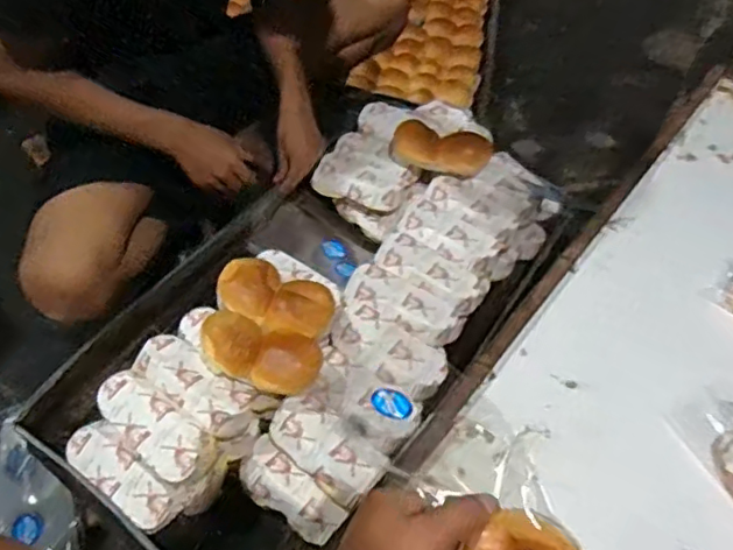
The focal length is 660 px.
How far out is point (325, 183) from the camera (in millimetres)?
995

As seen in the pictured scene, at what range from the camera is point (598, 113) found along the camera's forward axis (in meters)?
1.65

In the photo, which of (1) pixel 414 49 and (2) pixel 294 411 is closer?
(2) pixel 294 411

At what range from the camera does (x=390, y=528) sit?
39.4 cm

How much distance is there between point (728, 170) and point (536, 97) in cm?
66.0

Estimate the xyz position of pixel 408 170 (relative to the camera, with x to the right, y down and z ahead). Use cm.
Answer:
(5.9, -16.1, 103.0)

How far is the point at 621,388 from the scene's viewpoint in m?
0.80

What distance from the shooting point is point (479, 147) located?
1007 millimetres

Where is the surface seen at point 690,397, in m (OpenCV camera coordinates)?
(0.349, 0.133, 0.806)

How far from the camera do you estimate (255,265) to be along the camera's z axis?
75.7 centimetres

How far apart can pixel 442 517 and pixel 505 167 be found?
2.423 feet

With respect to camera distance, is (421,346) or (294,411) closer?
(294,411)

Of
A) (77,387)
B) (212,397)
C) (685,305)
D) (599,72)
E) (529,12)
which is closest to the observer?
(212,397)

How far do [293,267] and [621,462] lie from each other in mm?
436

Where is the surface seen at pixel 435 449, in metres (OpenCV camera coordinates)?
(0.065, 0.174, 0.696)

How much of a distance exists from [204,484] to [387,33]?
0.81 m

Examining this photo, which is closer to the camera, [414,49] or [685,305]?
[685,305]

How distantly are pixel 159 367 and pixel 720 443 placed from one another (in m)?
0.59

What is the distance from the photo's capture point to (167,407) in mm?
674

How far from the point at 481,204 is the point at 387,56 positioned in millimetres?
659

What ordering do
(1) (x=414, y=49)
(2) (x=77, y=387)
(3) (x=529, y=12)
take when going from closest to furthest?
(2) (x=77, y=387), (1) (x=414, y=49), (3) (x=529, y=12)

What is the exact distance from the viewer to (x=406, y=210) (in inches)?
37.51

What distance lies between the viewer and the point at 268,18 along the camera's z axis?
3.410 ft
